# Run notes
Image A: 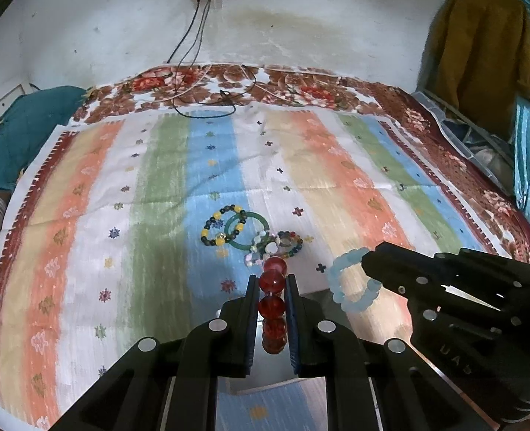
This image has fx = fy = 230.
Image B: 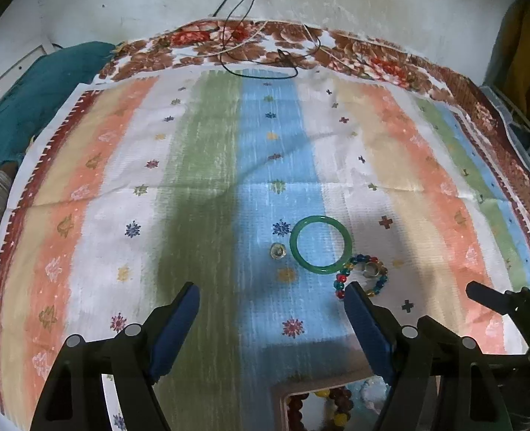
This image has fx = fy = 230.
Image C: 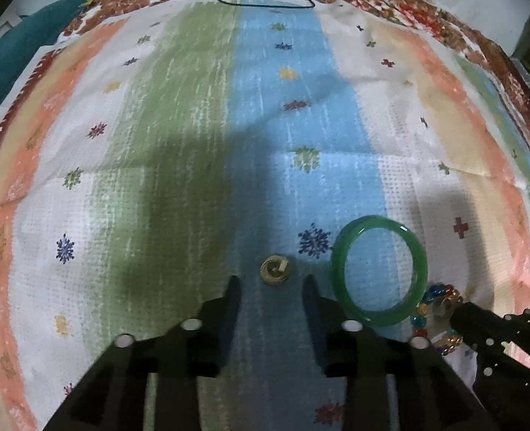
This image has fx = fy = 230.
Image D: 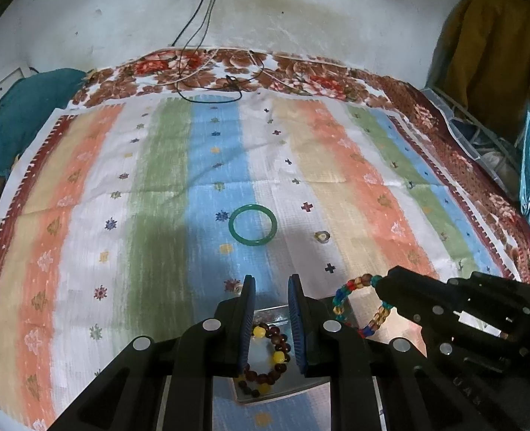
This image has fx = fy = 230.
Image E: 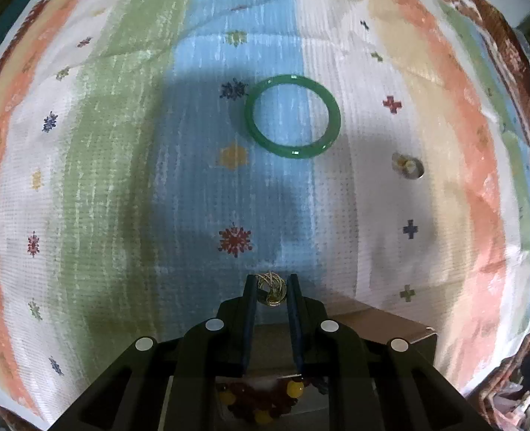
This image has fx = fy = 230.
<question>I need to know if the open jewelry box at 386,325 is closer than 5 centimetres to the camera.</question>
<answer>no</answer>
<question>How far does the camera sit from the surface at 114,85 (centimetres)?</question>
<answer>14.6</answer>
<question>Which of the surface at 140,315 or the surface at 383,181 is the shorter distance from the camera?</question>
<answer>surface at 140,315</answer>
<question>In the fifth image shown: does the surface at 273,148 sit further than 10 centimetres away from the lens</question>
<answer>yes</answer>
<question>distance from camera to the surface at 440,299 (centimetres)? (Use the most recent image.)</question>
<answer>16.3</answer>
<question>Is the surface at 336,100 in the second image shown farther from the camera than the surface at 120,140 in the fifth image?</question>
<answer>yes</answer>
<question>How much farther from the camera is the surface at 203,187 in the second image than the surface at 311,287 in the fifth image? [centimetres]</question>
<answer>14.1</answer>
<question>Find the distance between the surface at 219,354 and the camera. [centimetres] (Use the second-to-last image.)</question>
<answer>6.6</answer>
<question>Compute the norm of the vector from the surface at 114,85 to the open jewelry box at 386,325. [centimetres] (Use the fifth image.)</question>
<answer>28.1</answer>
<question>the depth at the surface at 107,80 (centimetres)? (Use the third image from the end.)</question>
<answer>18.9</answer>
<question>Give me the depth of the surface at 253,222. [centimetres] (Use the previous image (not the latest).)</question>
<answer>35.6</answer>
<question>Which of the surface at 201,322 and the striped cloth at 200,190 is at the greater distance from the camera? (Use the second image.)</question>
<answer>striped cloth at 200,190</answer>
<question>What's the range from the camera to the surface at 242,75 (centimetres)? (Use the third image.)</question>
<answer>19.2</answer>
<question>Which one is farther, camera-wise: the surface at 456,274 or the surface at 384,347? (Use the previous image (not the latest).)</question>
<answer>surface at 456,274</answer>
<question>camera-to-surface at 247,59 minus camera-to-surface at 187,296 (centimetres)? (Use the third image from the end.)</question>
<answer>7.9</answer>
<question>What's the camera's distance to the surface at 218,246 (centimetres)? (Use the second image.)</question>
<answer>25.3</answer>
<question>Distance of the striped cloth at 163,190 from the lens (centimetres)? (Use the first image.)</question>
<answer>41.4</answer>
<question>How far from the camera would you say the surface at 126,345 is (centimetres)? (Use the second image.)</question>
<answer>6.2</answer>
